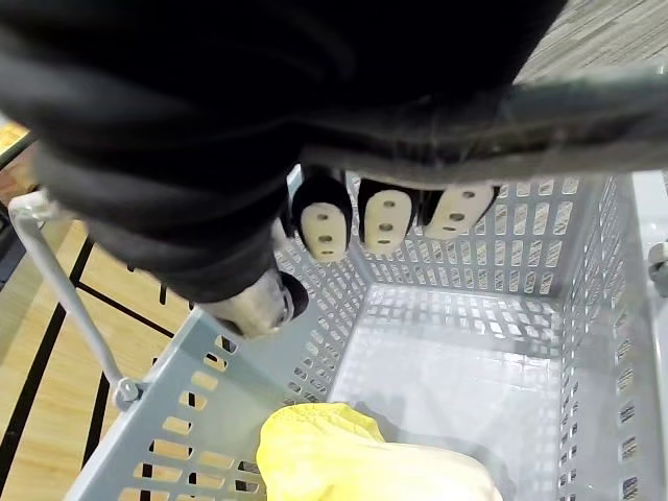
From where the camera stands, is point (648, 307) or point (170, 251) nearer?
point (170, 251)

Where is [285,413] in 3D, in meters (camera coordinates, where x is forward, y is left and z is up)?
(0.252, 0.033, -0.121)

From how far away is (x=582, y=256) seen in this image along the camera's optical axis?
0.783 ft

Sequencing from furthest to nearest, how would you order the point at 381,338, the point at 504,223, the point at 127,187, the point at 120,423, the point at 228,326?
the point at 381,338 > the point at 504,223 > the point at 120,423 > the point at 228,326 > the point at 127,187

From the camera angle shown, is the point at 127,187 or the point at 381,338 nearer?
the point at 127,187

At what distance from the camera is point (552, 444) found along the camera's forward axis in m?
0.261

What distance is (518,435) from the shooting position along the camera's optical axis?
0.904ft

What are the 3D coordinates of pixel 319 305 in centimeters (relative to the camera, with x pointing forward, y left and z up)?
(32.3, 0.6, -4.3)

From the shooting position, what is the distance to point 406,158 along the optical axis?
61 mm

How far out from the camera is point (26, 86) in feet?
0.141

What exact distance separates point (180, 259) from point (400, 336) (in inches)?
13.10

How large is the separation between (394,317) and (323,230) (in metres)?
0.304

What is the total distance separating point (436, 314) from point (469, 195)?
0.994 ft

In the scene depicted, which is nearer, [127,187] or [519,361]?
[127,187]

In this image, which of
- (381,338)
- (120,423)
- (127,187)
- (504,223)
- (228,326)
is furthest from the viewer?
(381,338)

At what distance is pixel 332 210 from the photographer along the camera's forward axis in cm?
9.2

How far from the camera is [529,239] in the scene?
273 mm

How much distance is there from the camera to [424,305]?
14.86 inches

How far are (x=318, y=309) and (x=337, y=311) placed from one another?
3.9cm

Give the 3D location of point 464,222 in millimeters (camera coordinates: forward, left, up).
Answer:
(98, -43, 12)

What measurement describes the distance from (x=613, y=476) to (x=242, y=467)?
0.228 meters

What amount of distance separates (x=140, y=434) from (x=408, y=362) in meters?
0.260

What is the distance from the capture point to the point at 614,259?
158 millimetres
